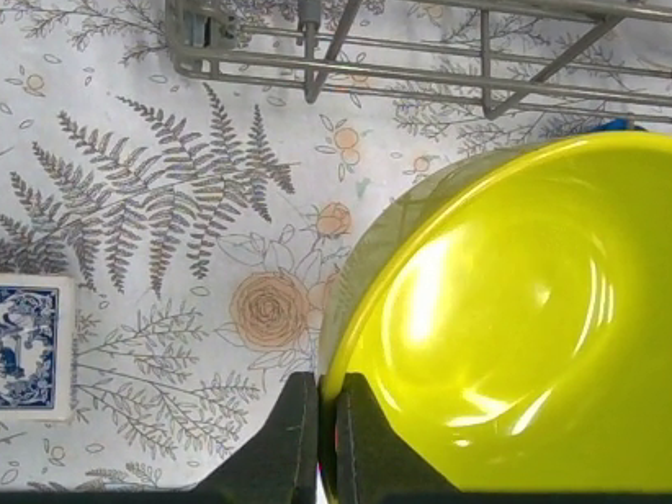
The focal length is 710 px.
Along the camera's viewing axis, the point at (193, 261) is 35 centimetres out.
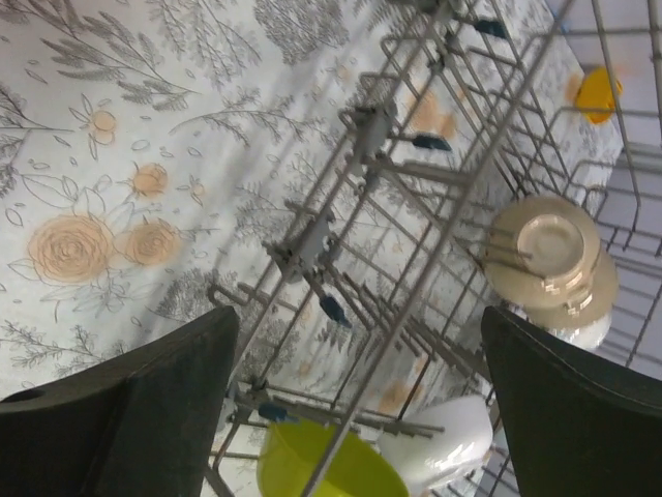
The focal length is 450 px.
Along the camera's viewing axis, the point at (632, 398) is 7 centimetres out.
